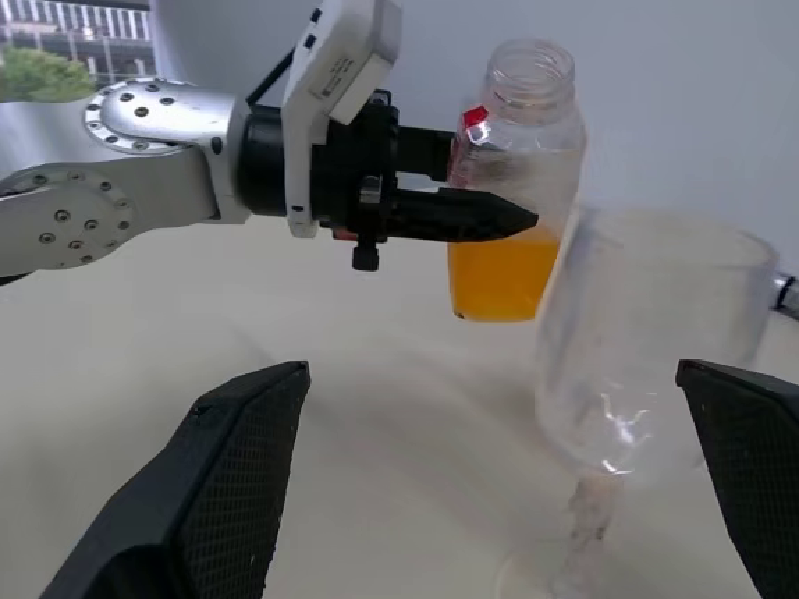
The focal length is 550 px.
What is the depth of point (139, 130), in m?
0.246
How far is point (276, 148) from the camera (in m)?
0.260
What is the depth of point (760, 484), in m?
0.079
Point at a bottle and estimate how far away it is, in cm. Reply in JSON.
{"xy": [521, 144], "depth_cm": 25.6}
